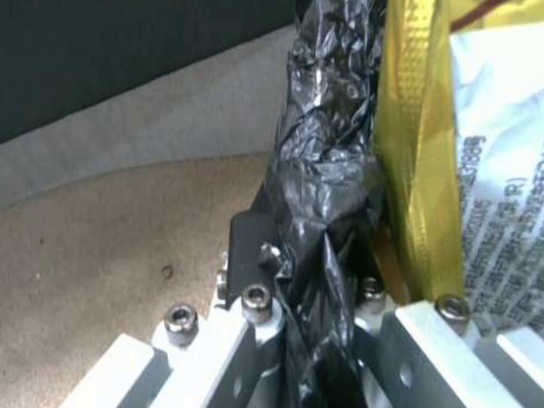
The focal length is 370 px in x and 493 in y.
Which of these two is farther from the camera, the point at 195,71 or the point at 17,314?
the point at 17,314

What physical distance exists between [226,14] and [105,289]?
13.11 inches

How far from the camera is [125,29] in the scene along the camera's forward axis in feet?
1.020

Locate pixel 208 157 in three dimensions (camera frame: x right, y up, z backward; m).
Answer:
(-0.094, 0.051, -0.537)

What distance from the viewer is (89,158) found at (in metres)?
0.528

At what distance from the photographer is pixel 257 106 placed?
45.4 centimetres

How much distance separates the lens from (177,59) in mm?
351

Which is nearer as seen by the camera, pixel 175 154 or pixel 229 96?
pixel 229 96

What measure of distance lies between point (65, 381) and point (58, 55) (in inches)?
12.59

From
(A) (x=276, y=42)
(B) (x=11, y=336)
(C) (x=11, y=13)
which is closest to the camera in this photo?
(C) (x=11, y=13)

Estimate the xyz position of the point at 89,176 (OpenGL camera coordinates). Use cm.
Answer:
(-29.1, 3.2, -56.1)

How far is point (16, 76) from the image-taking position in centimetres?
29.9

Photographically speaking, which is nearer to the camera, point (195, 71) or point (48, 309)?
point (195, 71)

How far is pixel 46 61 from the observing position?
302 mm

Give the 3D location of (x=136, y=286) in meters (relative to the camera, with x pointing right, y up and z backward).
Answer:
(-0.189, -0.087, -0.494)

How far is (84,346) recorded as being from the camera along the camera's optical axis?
46.7 cm

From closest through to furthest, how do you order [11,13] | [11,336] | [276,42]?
1. [11,13]
2. [276,42]
3. [11,336]

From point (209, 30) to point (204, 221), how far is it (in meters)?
0.227

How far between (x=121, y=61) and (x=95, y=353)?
0.977 feet

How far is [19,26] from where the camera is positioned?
0.274 metres

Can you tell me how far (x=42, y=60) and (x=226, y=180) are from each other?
27.5 centimetres

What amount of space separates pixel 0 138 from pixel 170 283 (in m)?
0.240

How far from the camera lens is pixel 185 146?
519mm
